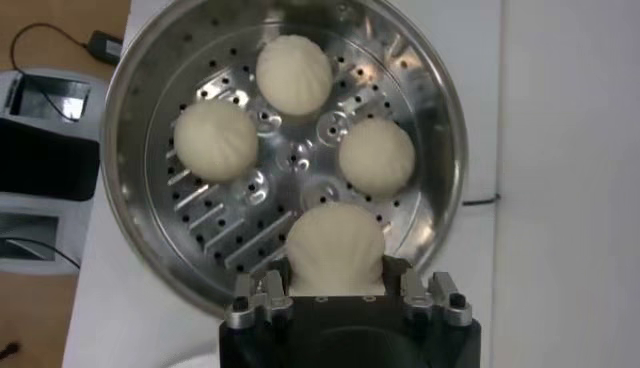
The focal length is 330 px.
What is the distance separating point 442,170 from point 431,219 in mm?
46

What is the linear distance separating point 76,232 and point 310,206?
2.763ft

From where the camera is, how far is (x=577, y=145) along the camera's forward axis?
40.9 cm

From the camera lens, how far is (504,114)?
0.55m

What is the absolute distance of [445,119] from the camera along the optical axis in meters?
0.30

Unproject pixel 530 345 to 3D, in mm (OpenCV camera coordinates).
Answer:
(280, 209, 439)

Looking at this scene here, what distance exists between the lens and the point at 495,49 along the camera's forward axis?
0.56 metres

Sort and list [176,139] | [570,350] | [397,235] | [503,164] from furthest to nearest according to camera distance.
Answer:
[503,164], [570,350], [397,235], [176,139]

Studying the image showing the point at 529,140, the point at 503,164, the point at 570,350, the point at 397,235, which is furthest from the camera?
the point at 503,164

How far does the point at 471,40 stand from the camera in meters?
0.56

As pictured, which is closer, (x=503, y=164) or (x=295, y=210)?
(x=295, y=210)

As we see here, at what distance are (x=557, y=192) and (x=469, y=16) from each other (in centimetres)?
33.3

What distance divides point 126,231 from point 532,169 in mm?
508

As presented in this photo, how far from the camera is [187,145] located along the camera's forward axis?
0.28m

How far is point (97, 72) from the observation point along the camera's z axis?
3.738 feet

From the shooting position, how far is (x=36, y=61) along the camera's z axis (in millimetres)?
1116

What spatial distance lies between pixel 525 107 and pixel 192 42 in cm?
47.5

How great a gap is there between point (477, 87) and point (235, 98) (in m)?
0.41

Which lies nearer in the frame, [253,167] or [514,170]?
[253,167]

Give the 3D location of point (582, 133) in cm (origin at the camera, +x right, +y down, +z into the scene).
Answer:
(32.4, -7.0, 40.6)

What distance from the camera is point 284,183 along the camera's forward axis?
13.06 inches

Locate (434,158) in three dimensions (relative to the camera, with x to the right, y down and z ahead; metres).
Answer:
(0.107, -0.030, 0.314)

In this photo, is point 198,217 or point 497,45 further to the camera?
point 497,45
